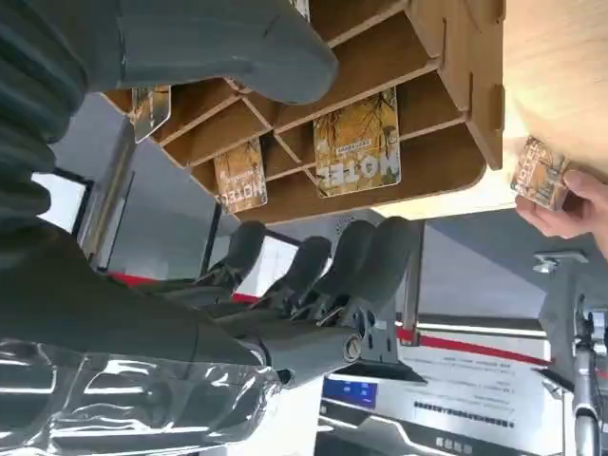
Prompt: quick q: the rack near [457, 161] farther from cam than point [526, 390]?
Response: No

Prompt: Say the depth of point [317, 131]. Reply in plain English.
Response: It's about 22.7 centimeters away.

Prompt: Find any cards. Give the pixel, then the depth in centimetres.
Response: [356, 142], 20.6 centimeters

